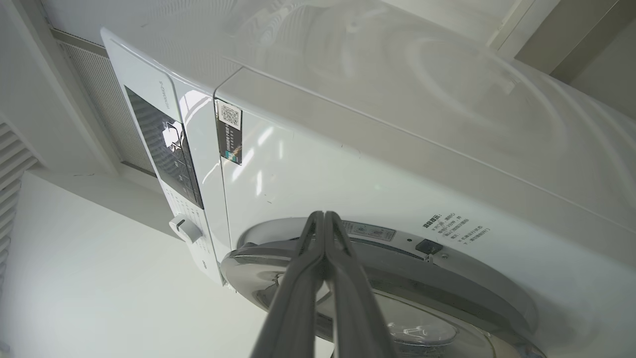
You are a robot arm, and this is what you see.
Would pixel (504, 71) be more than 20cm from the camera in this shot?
Yes
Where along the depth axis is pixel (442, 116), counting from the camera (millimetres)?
218mm
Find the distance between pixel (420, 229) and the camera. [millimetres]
218mm
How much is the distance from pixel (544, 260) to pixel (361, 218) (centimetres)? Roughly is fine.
15cm
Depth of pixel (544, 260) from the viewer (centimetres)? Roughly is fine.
20cm
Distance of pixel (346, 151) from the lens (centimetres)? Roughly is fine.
18cm
